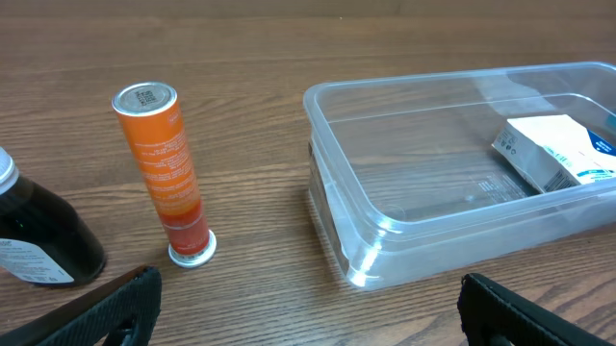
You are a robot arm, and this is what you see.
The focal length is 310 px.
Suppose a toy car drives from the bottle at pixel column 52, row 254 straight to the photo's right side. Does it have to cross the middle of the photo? Yes
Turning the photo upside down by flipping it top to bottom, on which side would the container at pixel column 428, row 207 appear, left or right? Right
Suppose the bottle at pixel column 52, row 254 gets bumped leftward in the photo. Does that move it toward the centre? No
